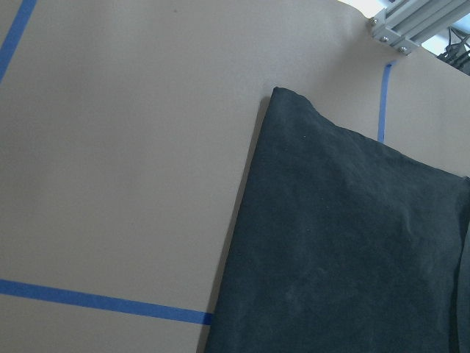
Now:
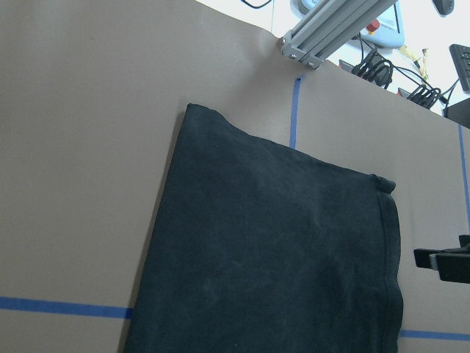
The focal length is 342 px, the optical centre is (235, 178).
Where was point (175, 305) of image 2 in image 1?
[257, 314]
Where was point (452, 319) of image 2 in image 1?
out of view
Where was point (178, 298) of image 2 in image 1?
[261, 306]
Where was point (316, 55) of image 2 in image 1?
[411, 39]
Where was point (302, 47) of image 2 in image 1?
[397, 29]
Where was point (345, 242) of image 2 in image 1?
[437, 253]
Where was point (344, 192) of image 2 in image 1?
[437, 196]
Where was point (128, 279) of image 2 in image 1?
[208, 280]
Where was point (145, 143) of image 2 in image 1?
[227, 130]
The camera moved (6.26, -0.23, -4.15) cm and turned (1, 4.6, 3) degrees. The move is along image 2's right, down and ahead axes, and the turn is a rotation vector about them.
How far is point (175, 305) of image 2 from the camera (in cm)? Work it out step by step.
Match in image 1: (257, 314)
Lens distortion: small
Corrected for the turn = (257, 314) rotated by (-1, -4.6, -3) degrees = (237, 320)
Shift in x = 237 - 175 = 62 px
Pixels from centre = 237 - 235 = 2 px
Depth = (focal length * move right - pixels from centre * move ahead) / shift = (342 * 6.26 - 2 * (-4.15)) / 62 = (2140.92 - (-8.3)) / 62 = 2149.22 / 62 = 34.7 cm
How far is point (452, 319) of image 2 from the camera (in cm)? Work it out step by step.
Match in image 1: out of view, so can't triangulate
Estimated depth: about 53.8 cm
